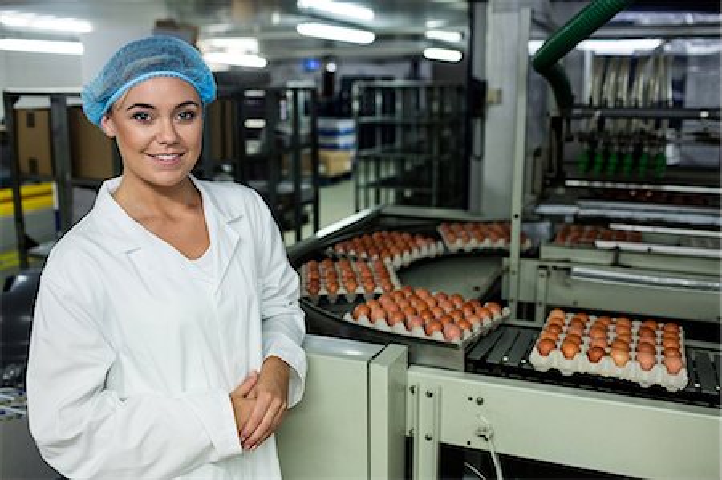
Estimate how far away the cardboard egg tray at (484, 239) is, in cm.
270.7
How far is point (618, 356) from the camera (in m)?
1.446
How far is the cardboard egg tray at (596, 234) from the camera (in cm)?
257.0
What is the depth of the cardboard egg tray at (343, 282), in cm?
202.1
